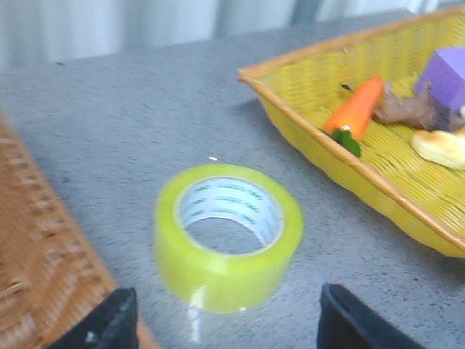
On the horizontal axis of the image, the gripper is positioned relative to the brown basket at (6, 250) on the right.
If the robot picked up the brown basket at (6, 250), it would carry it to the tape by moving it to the right in the frame.
